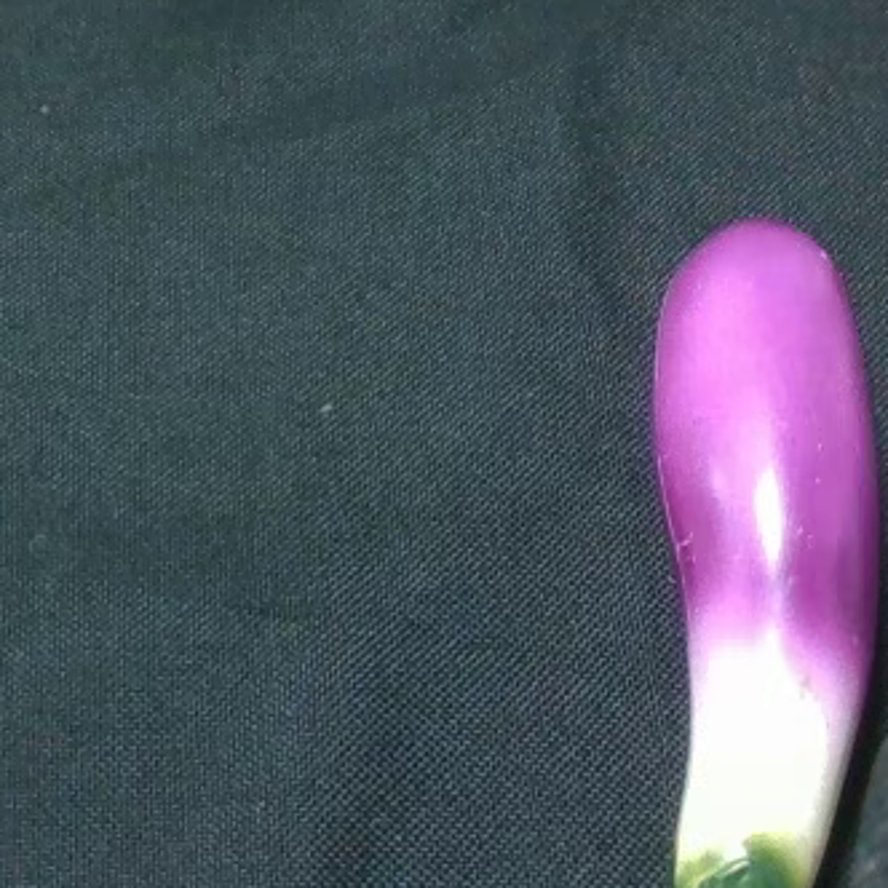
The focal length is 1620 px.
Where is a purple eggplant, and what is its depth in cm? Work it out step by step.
Position in the image: (766, 431)
Edge pixels: (686, 632), (873, 633)
Apparent span = √((873 - 686)² + (633 - 632)²) = 187 px
Actual span ≈ 4.0 cm
Distance = focal length · actual span / apparent span = 1620 · 4.0 / 187 = 34.7 cm
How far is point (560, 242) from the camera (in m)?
0.448
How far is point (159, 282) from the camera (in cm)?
44.4
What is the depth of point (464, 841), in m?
0.361
